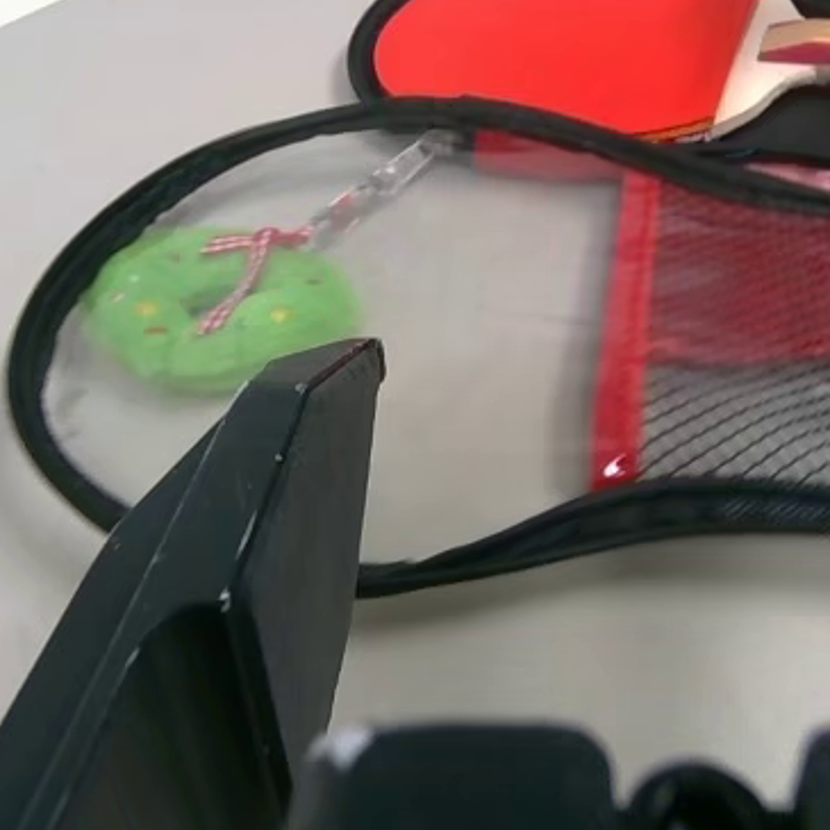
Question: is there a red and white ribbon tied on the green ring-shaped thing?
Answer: yes, there's a little red and white ribbon on it.

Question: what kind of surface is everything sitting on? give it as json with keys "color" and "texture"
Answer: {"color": "light grey", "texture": "smooth"}

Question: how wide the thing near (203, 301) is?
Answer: The estimated width of the thing near (203, 301) is 79mm.

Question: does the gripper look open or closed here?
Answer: can't tell, only one finger is clearly visible

